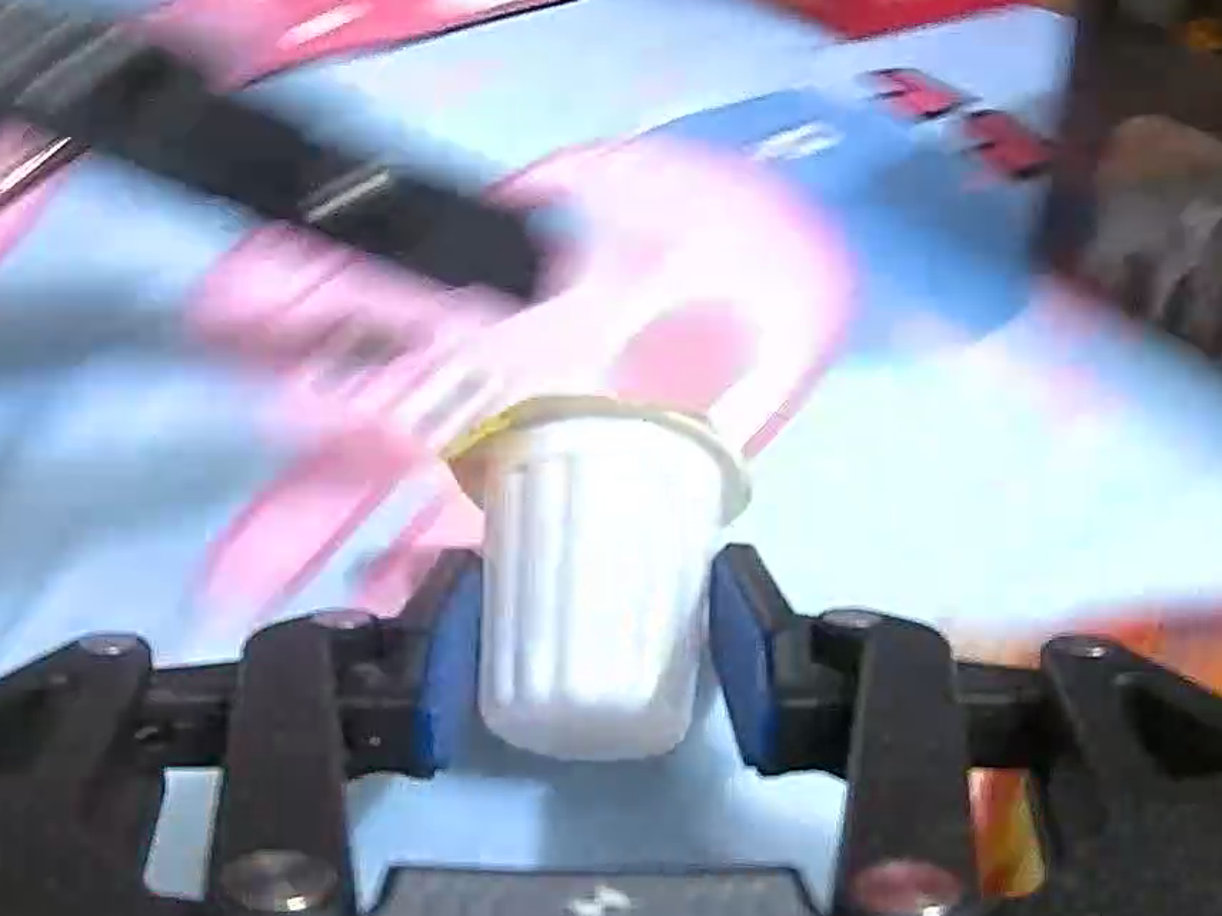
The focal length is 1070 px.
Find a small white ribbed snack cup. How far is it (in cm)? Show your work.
Pixel: (592, 550)
Opposite edges: (598, 396), (598, 762)
Apparent size = 762 - 396 = 366 px
Real size ≈ 4.4 cm
Distance from the camera = focal length × real size / apparent size = 1070 × 4.4 / 366 = 12.9 cm
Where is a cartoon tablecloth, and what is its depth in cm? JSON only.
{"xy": [978, 493], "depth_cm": 18.2}
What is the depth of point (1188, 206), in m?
0.20
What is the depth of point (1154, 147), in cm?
20.4
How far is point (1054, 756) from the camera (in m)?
0.08
